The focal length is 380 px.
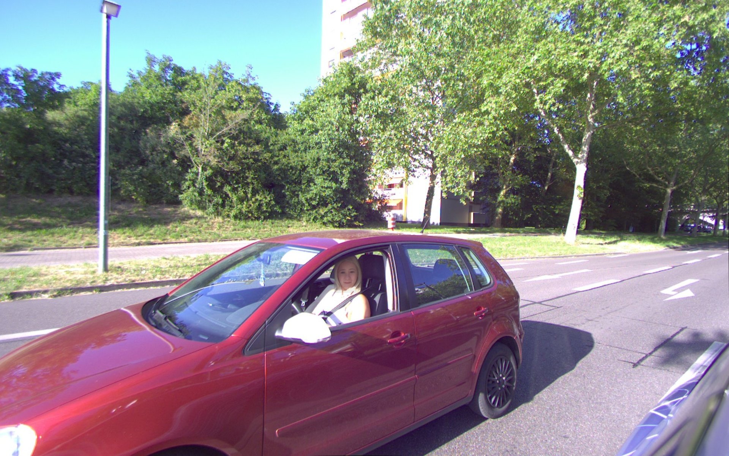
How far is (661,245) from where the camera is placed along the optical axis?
25786 millimetres

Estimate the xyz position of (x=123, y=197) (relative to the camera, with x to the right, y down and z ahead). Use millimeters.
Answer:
(-11599, -1230, 18506)

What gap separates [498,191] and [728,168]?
26.1 meters

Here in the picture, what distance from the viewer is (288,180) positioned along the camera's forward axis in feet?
73.3

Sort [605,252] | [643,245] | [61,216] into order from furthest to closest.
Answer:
[643,245]
[605,252]
[61,216]

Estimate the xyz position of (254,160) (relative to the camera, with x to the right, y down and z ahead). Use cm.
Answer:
(-606, -350, 2168)

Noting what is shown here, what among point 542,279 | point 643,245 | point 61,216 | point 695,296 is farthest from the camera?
point 643,245

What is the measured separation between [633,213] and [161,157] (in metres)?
53.8

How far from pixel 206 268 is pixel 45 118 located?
78.3ft

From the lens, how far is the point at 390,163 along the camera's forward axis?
73.1 feet

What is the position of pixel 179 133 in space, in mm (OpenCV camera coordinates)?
(-8963, -4319, 18759)

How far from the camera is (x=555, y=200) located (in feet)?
136

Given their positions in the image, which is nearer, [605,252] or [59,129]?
[59,129]

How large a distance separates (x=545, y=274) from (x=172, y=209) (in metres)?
16.7

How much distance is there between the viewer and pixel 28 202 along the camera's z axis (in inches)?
647

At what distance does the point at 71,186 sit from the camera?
17.7 meters

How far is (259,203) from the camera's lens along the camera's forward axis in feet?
67.8

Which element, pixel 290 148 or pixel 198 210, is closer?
pixel 198 210

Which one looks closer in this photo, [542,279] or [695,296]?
[695,296]

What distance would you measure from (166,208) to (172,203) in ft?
2.39

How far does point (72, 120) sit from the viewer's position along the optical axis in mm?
20557

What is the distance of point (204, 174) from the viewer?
19292 mm

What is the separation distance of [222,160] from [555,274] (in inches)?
638
